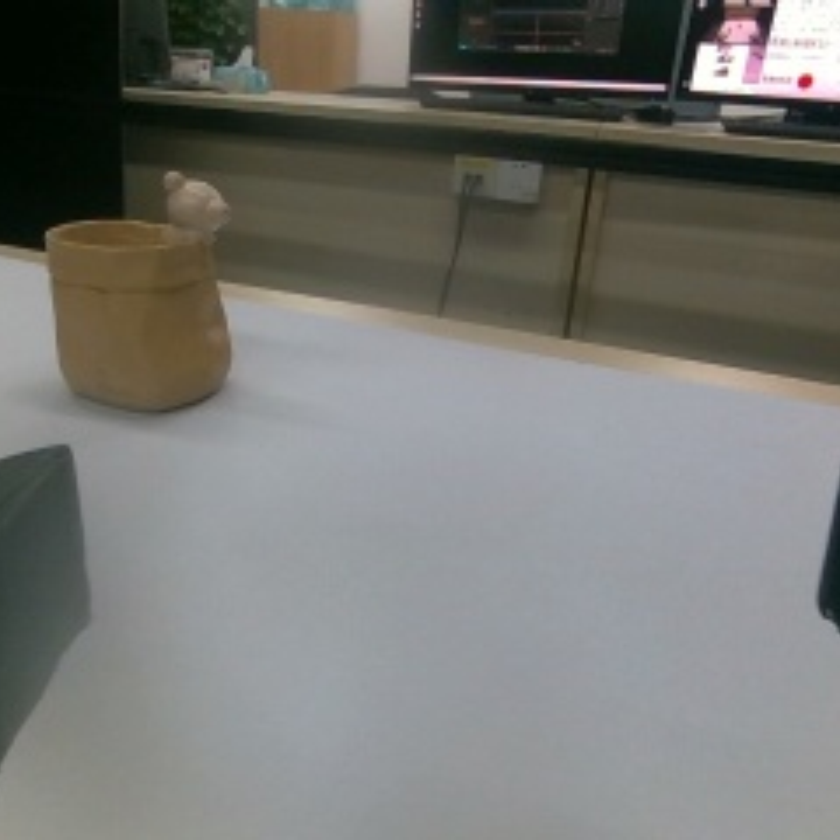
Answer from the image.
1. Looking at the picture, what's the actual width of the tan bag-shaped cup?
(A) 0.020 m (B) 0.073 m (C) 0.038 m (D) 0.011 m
B
